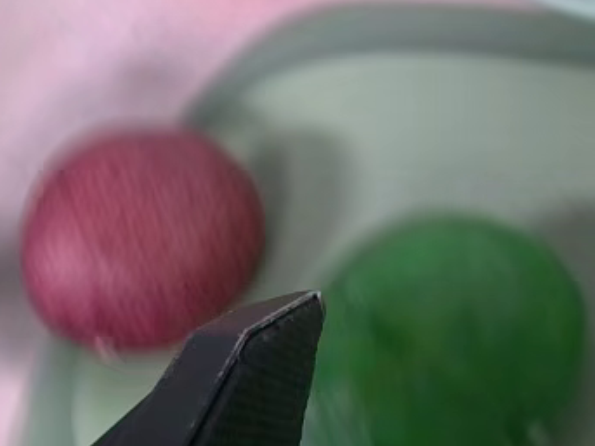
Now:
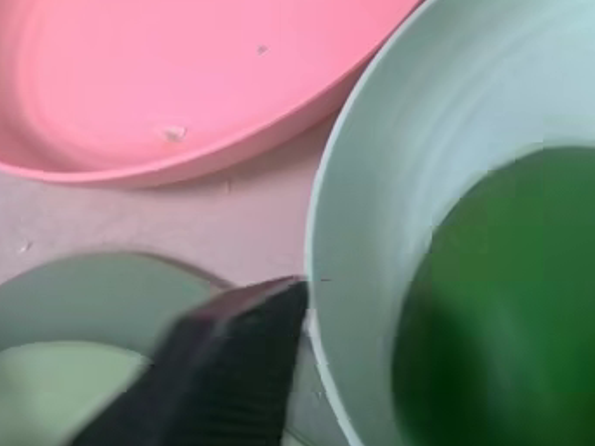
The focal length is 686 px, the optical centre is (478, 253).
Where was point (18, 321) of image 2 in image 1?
[230, 80]
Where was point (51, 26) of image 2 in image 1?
out of view
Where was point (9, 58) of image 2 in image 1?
out of view
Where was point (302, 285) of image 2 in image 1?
on the gripper
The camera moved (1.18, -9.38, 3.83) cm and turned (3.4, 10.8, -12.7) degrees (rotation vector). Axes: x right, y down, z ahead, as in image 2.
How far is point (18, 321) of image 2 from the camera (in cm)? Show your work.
Match in image 1: (230, 80)
Lens distortion: too large to triangulate
Estimated depth ≈ 19.8 cm
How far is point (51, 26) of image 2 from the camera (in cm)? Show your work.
Match in image 1: out of view, so can't triangulate
Estimated depth ≈ 25.4 cm
